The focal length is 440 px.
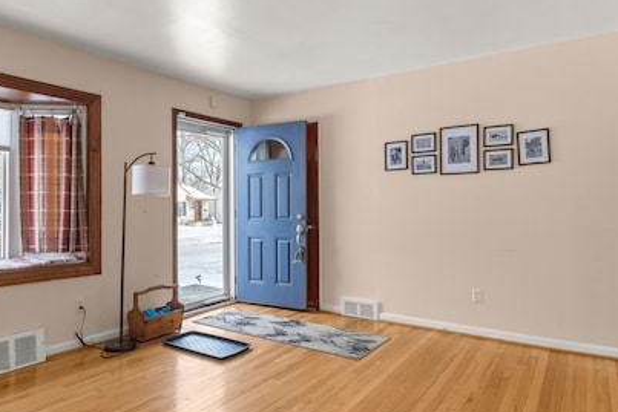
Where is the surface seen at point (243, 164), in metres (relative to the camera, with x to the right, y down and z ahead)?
(-0.80, -0.50, 5.25)

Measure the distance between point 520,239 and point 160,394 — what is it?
3.09 m

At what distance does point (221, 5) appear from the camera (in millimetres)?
2826

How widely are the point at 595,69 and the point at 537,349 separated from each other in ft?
7.45

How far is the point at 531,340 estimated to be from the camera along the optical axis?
384 centimetres

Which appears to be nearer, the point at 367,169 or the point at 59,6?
the point at 59,6

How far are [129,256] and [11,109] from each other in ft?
5.18

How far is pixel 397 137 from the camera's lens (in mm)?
4484

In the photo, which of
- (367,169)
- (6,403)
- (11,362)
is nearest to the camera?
(6,403)

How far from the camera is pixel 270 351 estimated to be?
11.7 ft

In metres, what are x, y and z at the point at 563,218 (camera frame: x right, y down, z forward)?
(2.04, 0.09, 3.70)

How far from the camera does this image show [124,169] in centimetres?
391

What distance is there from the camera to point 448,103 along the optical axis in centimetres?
420

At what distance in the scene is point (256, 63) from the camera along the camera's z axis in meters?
4.03

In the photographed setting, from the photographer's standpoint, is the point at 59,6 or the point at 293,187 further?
the point at 293,187

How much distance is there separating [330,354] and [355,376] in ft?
1.46

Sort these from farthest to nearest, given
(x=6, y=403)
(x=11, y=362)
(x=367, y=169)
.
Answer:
(x=367, y=169)
(x=11, y=362)
(x=6, y=403)

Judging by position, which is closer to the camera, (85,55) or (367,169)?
(85,55)

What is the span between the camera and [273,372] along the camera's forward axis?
313cm

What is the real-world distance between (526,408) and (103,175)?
3.53 m

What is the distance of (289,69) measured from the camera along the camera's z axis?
13.9 feet

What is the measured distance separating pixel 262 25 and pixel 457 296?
2908 mm

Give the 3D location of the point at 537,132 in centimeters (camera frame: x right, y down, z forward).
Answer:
(189, -62, 379)
